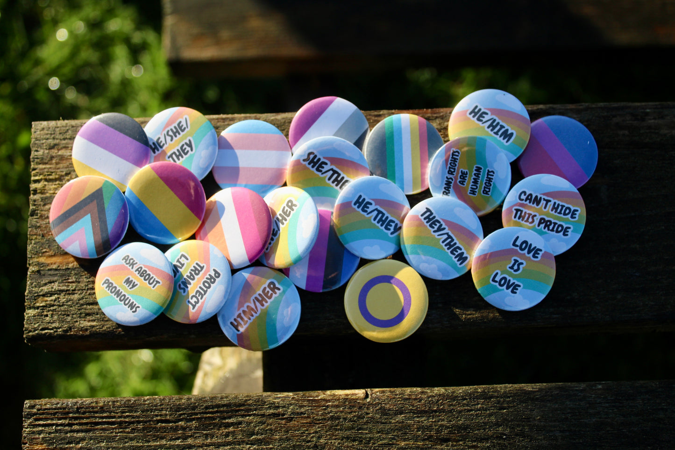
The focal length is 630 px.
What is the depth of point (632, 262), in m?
0.249
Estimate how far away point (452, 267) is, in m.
0.244
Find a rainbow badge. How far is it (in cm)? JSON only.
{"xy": [513, 269], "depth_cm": 24.2}
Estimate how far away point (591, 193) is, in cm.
25.9
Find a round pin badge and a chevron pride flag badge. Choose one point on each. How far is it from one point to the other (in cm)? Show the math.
Round pin badge: pixel (441, 237), depth: about 24.3 cm
Chevron pride flag badge: pixel (89, 217), depth: about 24.3 cm
Gap across the image: about 13.6 cm
Depth gap = 24.3 - 24.3 = 0.0 cm
Total distance = sqrt(gap across the image^2 + depth gap^2) = sqrt(13.6^2 + 0.0^2) = 13.6 cm
